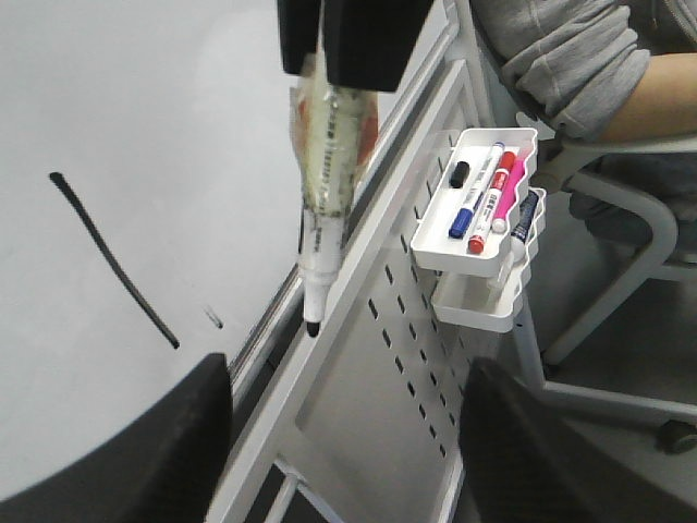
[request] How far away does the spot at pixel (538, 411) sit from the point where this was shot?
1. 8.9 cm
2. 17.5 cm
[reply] 1. 8.9 cm
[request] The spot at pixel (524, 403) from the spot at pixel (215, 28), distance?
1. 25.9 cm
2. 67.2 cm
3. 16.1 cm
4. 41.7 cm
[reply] 1. 25.9 cm
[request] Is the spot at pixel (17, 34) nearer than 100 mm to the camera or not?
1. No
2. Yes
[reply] 1. No
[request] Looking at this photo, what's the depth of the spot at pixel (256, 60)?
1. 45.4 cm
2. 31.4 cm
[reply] 2. 31.4 cm
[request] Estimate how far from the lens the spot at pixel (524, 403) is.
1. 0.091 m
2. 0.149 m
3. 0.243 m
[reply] 1. 0.091 m
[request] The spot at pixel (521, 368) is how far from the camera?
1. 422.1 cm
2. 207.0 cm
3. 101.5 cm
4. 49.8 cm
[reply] 3. 101.5 cm
